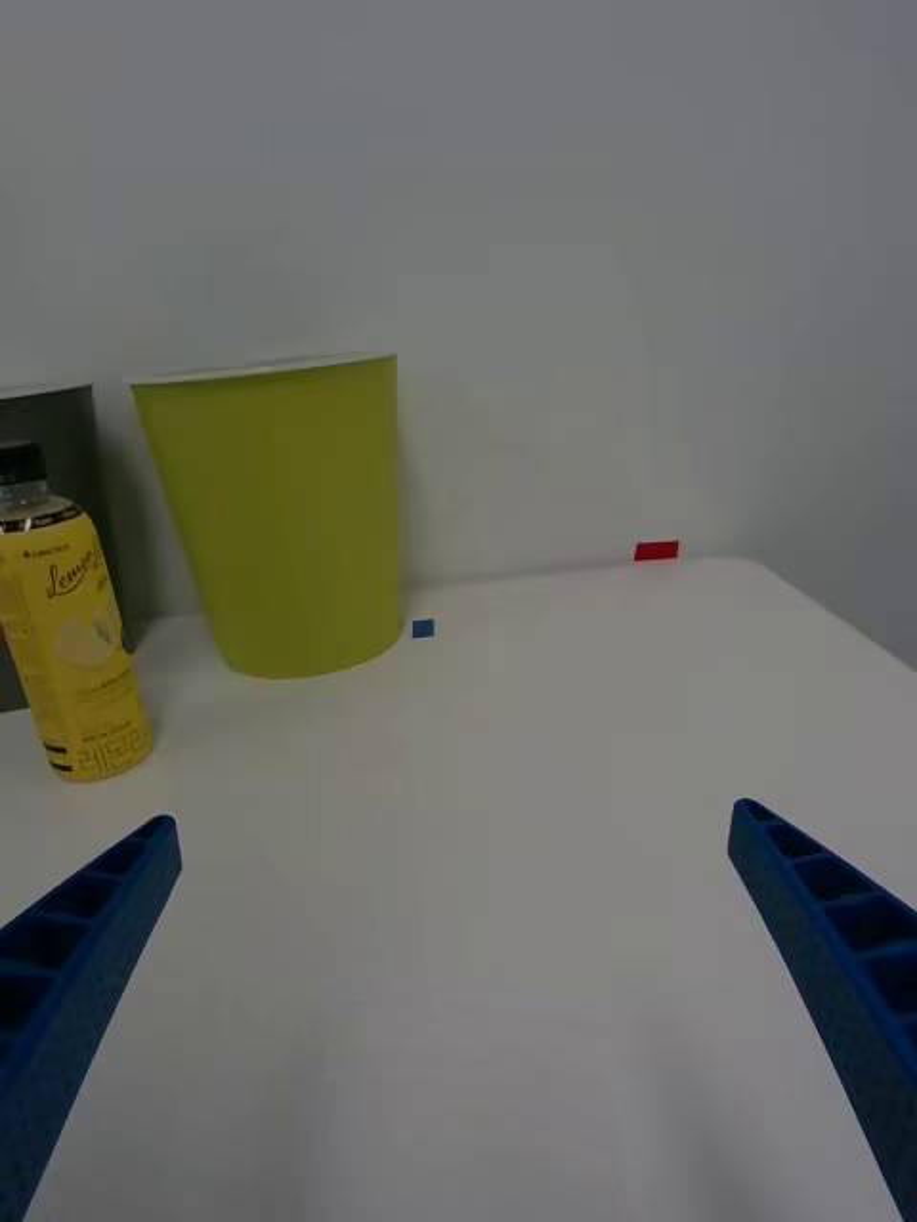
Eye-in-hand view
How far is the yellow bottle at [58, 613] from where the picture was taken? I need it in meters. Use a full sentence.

The yellow bottle at [58, 613] appears at a camera distance of 0.426 meters.

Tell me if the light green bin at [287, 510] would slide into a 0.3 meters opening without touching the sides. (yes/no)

yes

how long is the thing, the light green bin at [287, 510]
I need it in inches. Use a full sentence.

Judging from the image, the light green bin at [287, 510] is about 9.0 inches long.

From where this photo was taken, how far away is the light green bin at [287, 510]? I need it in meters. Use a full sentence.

The light green bin at [287, 510] appears at a camera distance of 0.521 meters.

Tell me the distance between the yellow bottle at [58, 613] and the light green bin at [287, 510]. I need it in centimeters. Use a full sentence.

The straight-line distance between the yellow bottle at [58, 613] and the light green bin at [287, 510] is 16.2 centimeters.

